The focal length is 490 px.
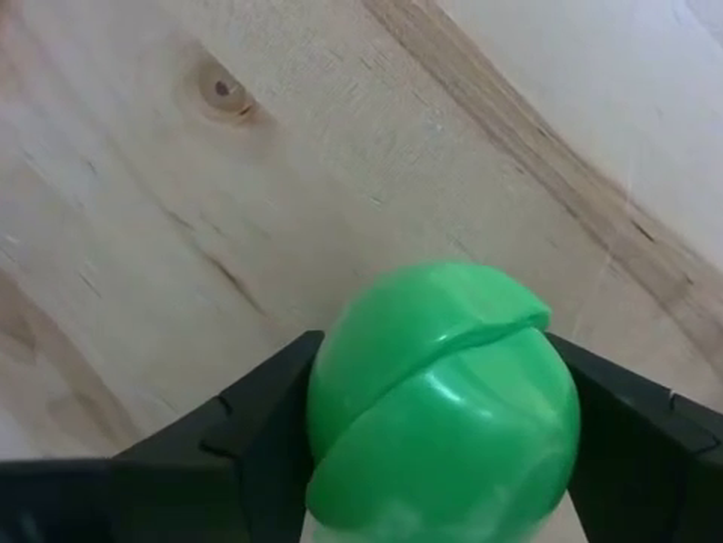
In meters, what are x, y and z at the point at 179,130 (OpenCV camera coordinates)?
(-0.038, -0.030, 0.105)

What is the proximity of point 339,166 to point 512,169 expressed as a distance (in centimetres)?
3.9

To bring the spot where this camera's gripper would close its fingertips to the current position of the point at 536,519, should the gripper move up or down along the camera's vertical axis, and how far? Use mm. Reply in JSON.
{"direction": "down", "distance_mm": 20}

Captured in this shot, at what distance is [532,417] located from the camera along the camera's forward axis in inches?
2.72

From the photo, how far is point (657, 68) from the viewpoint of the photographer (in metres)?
0.108

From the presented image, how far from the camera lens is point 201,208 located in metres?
0.106

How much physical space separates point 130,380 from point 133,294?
1.8cm

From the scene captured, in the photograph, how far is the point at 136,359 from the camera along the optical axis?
10.8 centimetres

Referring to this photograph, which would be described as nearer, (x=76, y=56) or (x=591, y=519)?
(x=591, y=519)

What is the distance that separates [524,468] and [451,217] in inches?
2.22

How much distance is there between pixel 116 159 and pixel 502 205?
0.272ft

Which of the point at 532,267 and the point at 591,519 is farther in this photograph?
the point at 532,267

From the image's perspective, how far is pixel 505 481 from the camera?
0.068 meters

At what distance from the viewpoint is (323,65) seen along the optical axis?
10.5 centimetres

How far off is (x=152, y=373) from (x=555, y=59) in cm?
11.2

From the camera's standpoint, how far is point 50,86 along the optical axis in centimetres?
10.4

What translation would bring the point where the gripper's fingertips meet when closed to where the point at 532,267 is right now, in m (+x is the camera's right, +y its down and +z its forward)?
(0.021, -0.019, 0.001)

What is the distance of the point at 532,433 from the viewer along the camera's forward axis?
68 mm

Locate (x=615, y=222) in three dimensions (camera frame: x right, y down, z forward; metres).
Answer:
(0.059, -0.011, 0.109)

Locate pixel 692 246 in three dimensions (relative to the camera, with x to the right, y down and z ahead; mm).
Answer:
(78, -6, 110)

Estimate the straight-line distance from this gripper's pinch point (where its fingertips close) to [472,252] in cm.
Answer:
2.3

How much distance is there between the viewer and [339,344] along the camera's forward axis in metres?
0.081

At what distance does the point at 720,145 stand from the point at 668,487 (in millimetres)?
88

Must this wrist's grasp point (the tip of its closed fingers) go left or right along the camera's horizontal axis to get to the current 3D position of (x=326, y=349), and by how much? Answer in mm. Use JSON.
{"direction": "left", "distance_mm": 24}

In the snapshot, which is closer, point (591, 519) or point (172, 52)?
point (591, 519)
